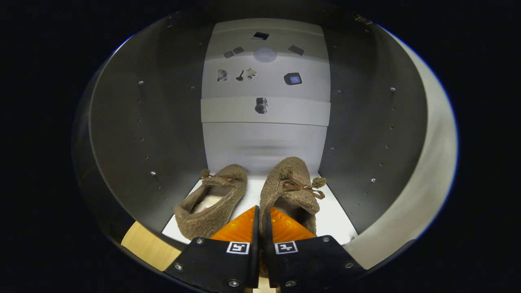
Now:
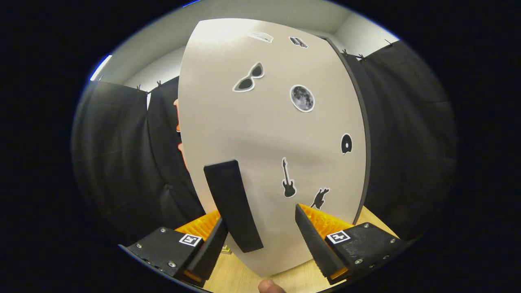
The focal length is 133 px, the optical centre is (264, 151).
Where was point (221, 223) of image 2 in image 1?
on the gripper
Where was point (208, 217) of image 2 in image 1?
moved
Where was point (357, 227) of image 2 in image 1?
on the gripper
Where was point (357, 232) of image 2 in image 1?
on the gripper
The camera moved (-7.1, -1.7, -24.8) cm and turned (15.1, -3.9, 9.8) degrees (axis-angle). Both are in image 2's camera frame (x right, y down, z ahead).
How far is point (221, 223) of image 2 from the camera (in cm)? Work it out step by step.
In image 1: it moves with the camera, so can't triangulate
Estimated depth ≈ 10.5 cm
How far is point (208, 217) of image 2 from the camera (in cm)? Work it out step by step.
In image 1: it moved, so can't triangulate
Estimated depth ≈ 11.0 cm
